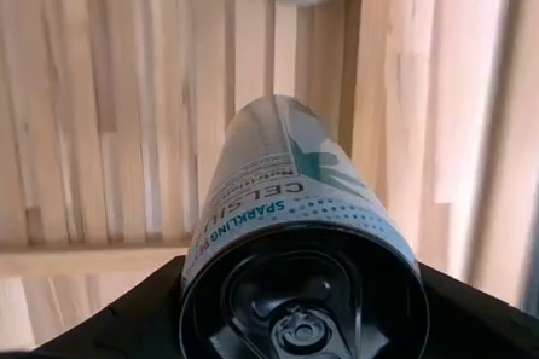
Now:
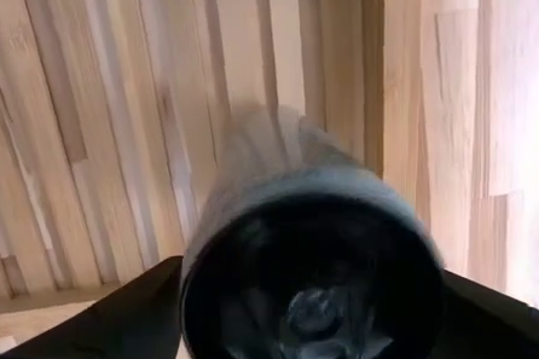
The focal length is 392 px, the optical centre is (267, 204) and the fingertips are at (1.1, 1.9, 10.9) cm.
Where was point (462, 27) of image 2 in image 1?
[417, 67]
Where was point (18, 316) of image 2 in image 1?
[33, 257]
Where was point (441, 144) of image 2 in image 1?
[398, 154]
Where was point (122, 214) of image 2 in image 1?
[136, 181]
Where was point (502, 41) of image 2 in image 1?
[447, 81]
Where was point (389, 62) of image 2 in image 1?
[361, 82]
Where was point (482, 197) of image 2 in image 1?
[429, 203]
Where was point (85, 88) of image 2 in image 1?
[123, 76]
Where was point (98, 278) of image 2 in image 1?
[106, 236]
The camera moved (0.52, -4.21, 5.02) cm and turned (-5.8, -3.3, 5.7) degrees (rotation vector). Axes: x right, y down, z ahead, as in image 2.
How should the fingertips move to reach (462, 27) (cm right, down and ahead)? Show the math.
In image 1: (417, 67)
Lens distortion: small
Without the rotation = (417, 67) rotated by (5.8, 3.3, -5.7) degrees = (433, 0)
Shift in x = 433 - 462 = -29 px
Pixels from centre = 433 - 267 = 166 px
Depth = (focal length * move right - pixels from centre * move ahead) / shift = (392 * 0.52 - 166 * 5.02) / (-29) = (203.84 - 833.32) / (-29) = -629.48 / (-29) = 21.7 cm
Right of the camera = (x - centre x) * depth / focal length = (462 - 267) * 21.7 / 392 = 10.8 cm
Down from the camera = (y - centre y) * depth / focal length = (27 - 204) * 21.7 / 392 = -9.8 cm
Offset = (right, down, depth) - fingertips = (10.8, -9.8, 21.7) - (1.1, 1.9, 10.9) = (9.7, -11.7, 10.8) cm
Would closing now pinch that exact spot? no
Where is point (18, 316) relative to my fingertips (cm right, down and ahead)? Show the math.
In image 1: (33, 257)
Lens distortion: small
Without the rotation = (33, 257) rotated by (5.8, 3.3, -5.7) degrees = (69, 237)
Shift in y = 237 - 316 = -79 px
Pixels from centre = 237 - 204 = 33 px
Depth = (focal length * move down - pixels from centre * move ahead) / shift = (392 * (-4.21) - 33 * 5.02) / (-79) = (-1650.32 - 165.66) / (-79) = -1815.98 / (-79) = 23.0 cm
Right of the camera ≈ -14.8 cm
Down from the camera ≈ 6.6 cm
Offset = (right, down, depth) - fingertips = (-14.8, 6.6, 23.0) - (1.1, 1.9, 10.9) = (-15.9, 4.7, 12.1) cm
Would closing now pinch that exact spot? no
